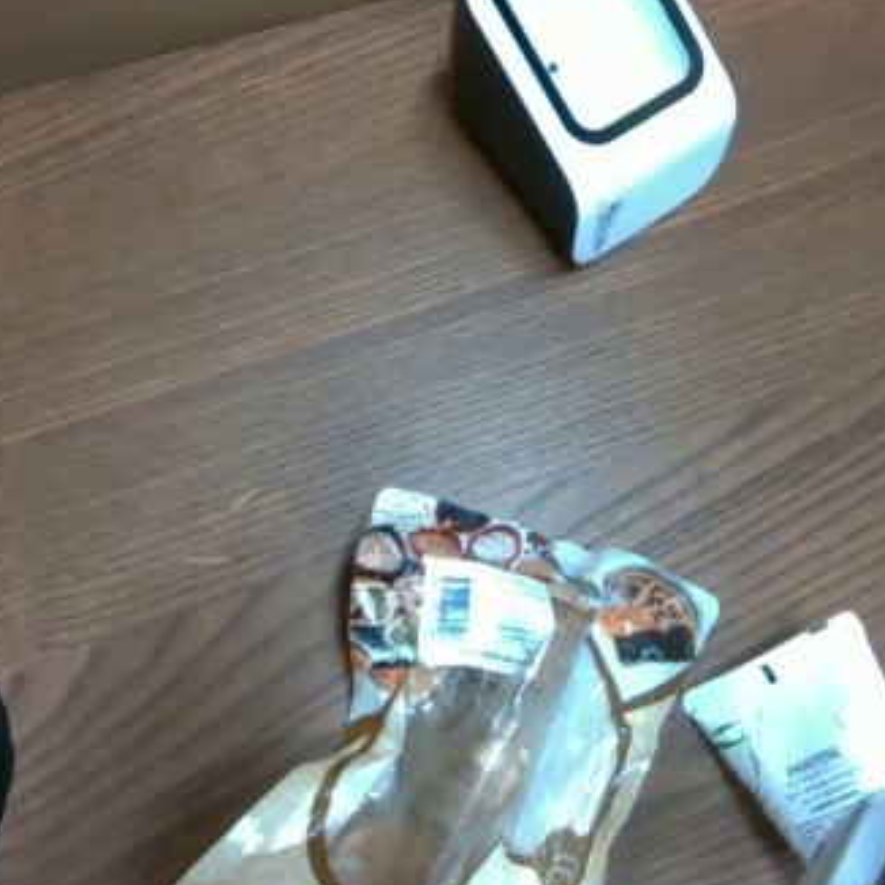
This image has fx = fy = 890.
the white barcode scanner up/down from approach axis (gripper frame) (cm): up: 3.2
the white barcode scanner side-to-side offset relative to the gripper (cm): right: 5.3
fingers to the white barcode scanner forward along the gripper's pointing direction (cm): 30.0
distance from camera to the snack bag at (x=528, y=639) (cm): 31.5
required lateral move for the snack bag: right
